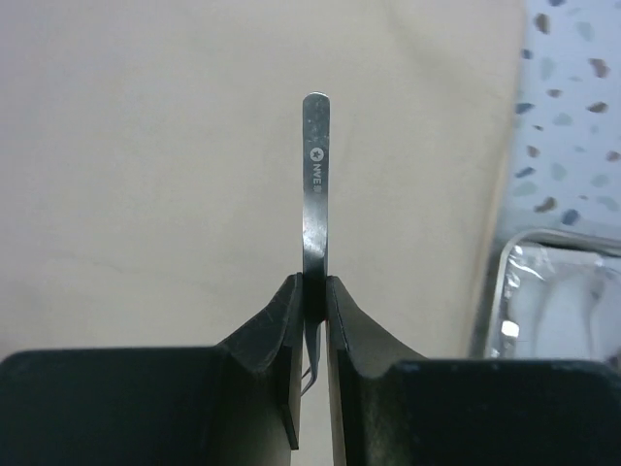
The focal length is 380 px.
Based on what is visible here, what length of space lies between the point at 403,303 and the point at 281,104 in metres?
0.212

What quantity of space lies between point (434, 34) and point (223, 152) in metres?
0.219

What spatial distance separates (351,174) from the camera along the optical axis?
1.129 feet

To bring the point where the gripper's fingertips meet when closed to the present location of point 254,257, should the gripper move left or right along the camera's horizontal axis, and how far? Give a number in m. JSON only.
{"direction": "left", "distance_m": 0.057}

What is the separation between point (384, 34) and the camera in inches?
13.56

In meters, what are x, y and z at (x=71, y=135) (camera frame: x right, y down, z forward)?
(-0.246, -0.103, 0.376)

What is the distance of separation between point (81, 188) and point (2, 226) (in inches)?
3.61

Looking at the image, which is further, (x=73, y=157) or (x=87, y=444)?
(x=73, y=157)

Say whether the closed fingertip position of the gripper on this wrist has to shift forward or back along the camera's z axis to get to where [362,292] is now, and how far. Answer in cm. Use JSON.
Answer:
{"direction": "forward", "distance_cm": 18.8}

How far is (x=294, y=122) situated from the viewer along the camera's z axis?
35.3 centimetres

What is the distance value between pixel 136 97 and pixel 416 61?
0.269 metres

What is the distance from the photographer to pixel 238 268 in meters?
0.351

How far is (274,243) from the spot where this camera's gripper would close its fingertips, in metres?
0.203

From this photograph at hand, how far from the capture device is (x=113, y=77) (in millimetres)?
374

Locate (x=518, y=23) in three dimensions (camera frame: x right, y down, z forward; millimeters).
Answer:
(178, -191, 335)

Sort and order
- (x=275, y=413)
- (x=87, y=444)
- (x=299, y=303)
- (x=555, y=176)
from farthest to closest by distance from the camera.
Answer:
(x=555, y=176), (x=299, y=303), (x=275, y=413), (x=87, y=444)

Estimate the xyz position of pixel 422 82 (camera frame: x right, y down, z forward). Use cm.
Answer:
(9.3, -14.0, 33.9)

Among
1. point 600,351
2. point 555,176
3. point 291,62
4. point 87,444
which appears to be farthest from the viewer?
point 291,62

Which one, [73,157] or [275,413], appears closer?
[275,413]

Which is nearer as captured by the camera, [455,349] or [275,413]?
[275,413]

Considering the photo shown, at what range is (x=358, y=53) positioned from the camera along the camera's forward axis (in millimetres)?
347

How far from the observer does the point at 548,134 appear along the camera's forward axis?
1.078 feet

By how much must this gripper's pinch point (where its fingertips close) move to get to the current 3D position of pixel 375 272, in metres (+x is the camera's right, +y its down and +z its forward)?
(0.051, 0.011, 0.188)

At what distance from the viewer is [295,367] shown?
102 mm

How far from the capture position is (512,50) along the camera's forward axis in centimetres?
33.3

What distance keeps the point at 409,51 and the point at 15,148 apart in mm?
399

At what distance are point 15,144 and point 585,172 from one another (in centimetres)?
54.2
